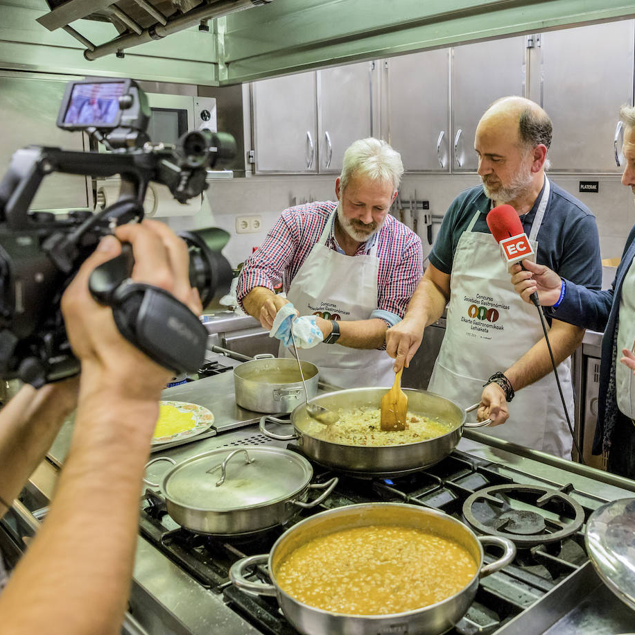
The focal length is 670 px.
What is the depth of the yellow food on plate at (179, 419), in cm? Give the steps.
Endpoints: (157, 421), (214, 421)
True size ≈ 16.3 cm
Size in pixels = 214 - 157 = 57 px
Depth = focal length * true size / size in pixels = 670 * 16.3 / 57 = 191.6 cm
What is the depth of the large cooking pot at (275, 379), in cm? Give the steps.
Endpoints: (233, 382), (318, 382)
True size ≈ 25.9 cm
Size in pixels = 318 - 233 = 85 px
Depth = focal length * true size / size in pixels = 670 * 25.9 / 85 = 204.2 cm
